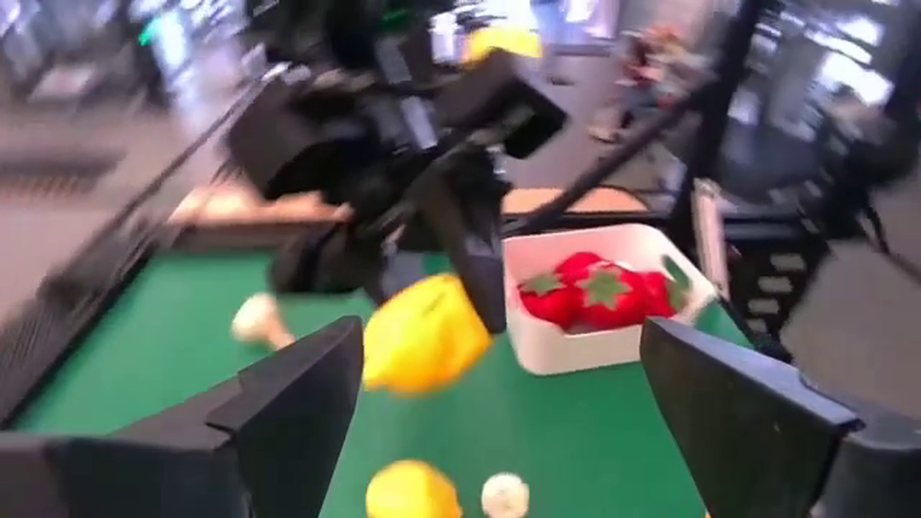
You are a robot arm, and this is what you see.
Relative to the jaws, the side-to-side position of the yellow lemon near 410,489 is 4.9cm left.
The lateral offset of the small white garlic-like bulb near 507,494 from the gripper fingertips is 2.1cm right.
The range from the camera to the yellow lemon near 410,489 is 33.1cm.
